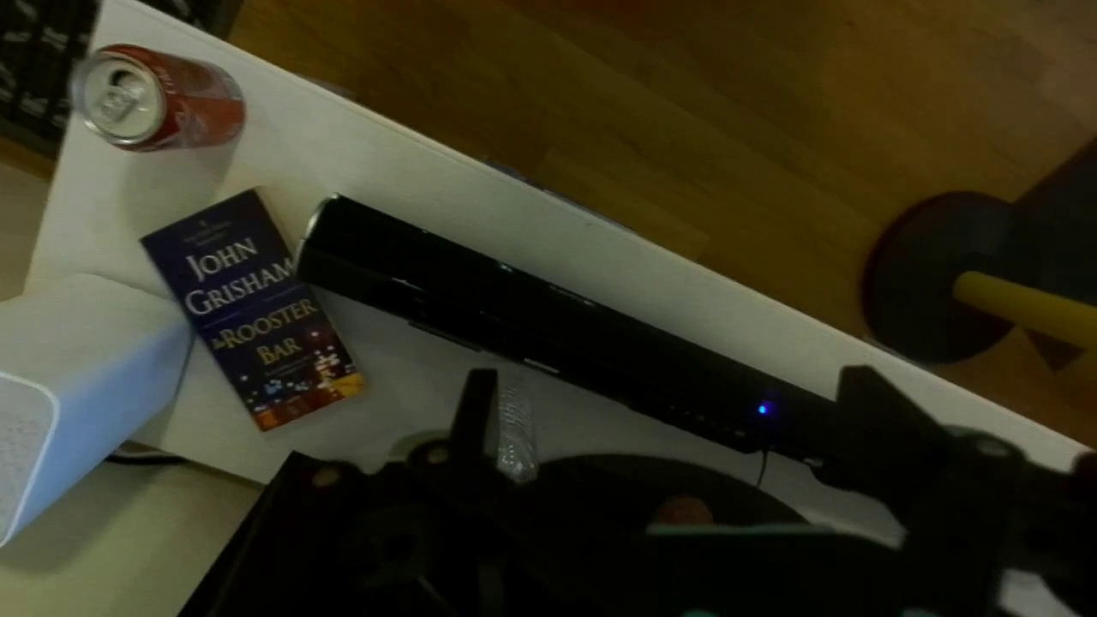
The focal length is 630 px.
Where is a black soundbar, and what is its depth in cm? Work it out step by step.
Location: (371, 258)
Edges: (306, 231), (825, 443)
Apparent size = √((825 - 306)² + (443 - 231)²) = 561 px
Actual size ≈ 45.6 cm
Distance from the camera = focal length × actual size / apparent size = 630 × 45.6 / 561 = 51.2 cm
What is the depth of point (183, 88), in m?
0.41
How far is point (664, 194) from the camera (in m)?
1.14
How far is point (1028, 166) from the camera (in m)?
1.15
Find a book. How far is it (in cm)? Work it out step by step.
Location: (218, 254)
Edges: (196, 213), (311, 411)
Apparent size = √((311 - 196)² + (411 - 213)²) = 229 px
Actual size ≈ 19.1 cm
Distance from the camera = focal length × actual size / apparent size = 630 × 19.1 / 229 = 52.5 cm
